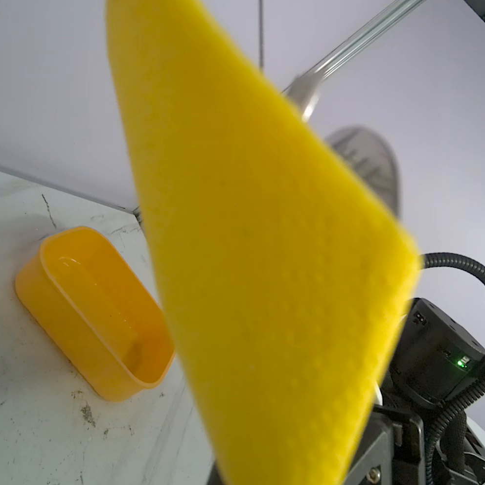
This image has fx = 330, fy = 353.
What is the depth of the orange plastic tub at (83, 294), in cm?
50.5
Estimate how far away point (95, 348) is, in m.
0.425
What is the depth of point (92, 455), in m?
0.398
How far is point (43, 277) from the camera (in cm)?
40.8
